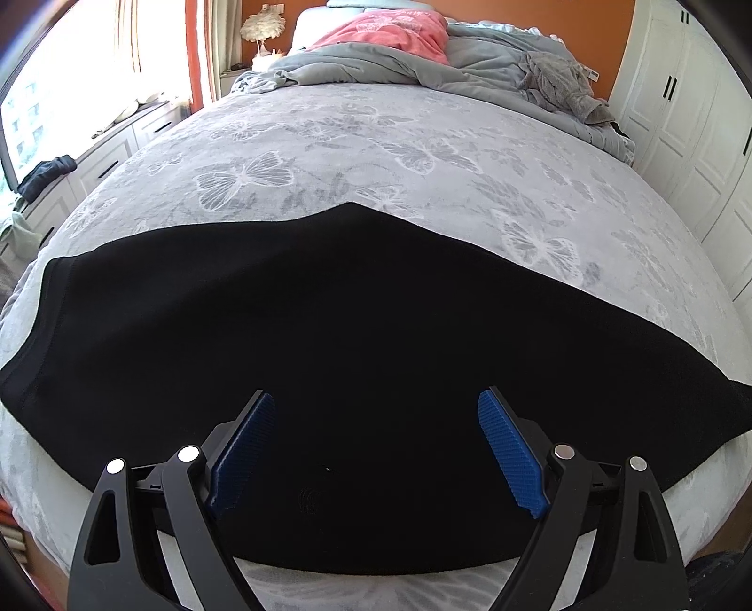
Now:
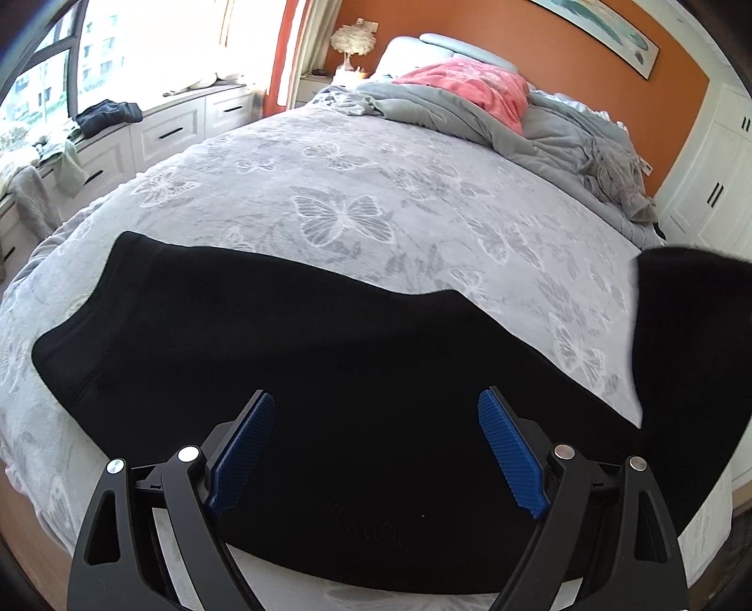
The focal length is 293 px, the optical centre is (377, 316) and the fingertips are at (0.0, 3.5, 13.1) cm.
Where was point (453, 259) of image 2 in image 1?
[362, 180]
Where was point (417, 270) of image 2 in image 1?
[317, 200]
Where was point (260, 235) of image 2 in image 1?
[162, 220]
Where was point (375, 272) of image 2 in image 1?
[269, 214]
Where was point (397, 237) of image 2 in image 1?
[297, 177]
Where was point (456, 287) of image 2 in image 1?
[359, 202]
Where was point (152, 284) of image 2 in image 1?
[70, 291]
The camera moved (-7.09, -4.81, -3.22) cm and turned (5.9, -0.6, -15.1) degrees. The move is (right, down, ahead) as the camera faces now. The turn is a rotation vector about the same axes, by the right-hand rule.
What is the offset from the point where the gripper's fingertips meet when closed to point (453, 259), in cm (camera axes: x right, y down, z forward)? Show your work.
Match in image 1: (362, 180)
Lens distortion: small
Corrected for the turn = (362, 180) rotated by (-5.9, 0.6, 15.1) degrees = (396, 216)
Disparity in x = 396 - 453 = -57 px
Pixels from centre = 396 - 377 = 19 px
Depth = (focal length * move right - pixels from centre * move ahead) / disparity = (293 * (-7.09) - 19 * (-3.22)) / (-57) = (-2077.37 - (-61.18)) / (-57) = -2016.19 / (-57) = 35.4 cm
Right of the camera: about 9.5 cm
Down from the camera: about -7.2 cm
From the fingertips = (right, down, depth) - fingertips = (9.5, -7.2, 35.4) - (0.0, 3.5, 13.1) = (9.5, -10.7, 22.3) cm
Between the fingers? no
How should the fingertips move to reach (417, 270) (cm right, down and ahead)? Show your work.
Match in image 1: (317, 200)
Lens distortion: small
Corrected for the turn = (317, 200) rotated by (-5.9, 0.6, 15.1) degrees = (349, 223)
Disparity in x = 349 - 417 = -68 px
Pixels from centre = 349 - 377 = -28 px
Depth = (focal length * move right - pixels from centre * move ahead) / disparity = (293 * (-7.09) - (-28) * (-3.22)) / (-68) = (-2077.37 - 90.16) / (-68) = -2167.53 / (-68) = 31.9 cm
Right of the camera = (x - centre x) * depth / focal length = (417 - 377) * 31.9 / 293 = 4.4 cm
Down from the camera = (y - centre y) * depth / focal length = (270 - 316) * 31.9 / 293 = -5.0 cm
From the fingertips = (right, down, depth) - fingertips = (4.4, -5.0, 31.9) - (0.0, 3.5, 13.1) = (4.4, -8.5, 18.8) cm
Between the fingers? no
